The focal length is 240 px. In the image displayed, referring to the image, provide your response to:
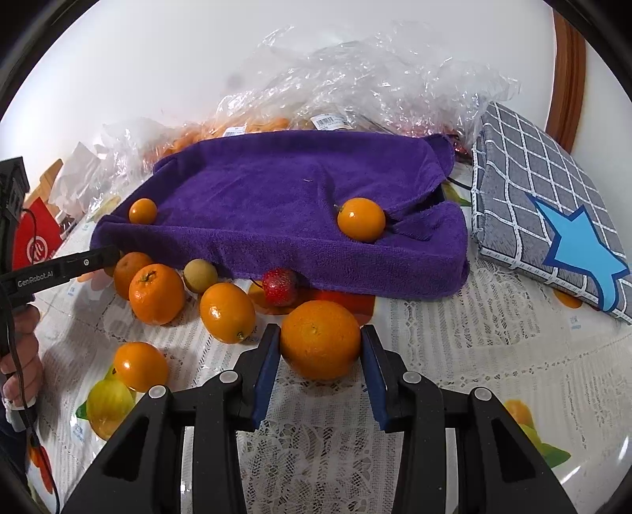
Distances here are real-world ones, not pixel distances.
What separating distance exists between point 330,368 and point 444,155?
0.854 feet

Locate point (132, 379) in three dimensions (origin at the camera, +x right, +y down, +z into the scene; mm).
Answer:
(-107, 63, 97)

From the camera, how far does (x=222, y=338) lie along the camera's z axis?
121mm

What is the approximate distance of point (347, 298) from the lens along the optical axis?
15.1cm

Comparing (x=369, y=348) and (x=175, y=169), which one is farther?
(x=175, y=169)

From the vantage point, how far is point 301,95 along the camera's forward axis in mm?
329

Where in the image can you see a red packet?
(33, 241)

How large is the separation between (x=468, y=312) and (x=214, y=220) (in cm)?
22.3

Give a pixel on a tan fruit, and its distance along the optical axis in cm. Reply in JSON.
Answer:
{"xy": [201, 275], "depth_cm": 15.0}

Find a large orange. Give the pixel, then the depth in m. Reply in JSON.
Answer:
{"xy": [319, 339], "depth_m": 0.102}

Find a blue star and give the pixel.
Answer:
(553, 222)

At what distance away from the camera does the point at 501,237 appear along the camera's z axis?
145mm

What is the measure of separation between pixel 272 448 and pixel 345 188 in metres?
0.220

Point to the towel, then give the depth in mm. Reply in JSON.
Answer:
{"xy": [296, 189], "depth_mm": 234}

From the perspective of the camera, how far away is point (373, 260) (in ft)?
0.420

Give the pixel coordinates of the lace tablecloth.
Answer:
(474, 356)

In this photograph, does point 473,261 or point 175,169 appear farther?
point 175,169

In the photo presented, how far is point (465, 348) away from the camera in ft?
0.391

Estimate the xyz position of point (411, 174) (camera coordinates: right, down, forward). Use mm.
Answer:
(96, -99, 230)

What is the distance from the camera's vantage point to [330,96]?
0.309m

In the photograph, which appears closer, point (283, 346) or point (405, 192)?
point (283, 346)

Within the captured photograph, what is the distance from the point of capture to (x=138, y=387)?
0.099 m

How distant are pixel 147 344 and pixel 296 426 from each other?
9.7 cm
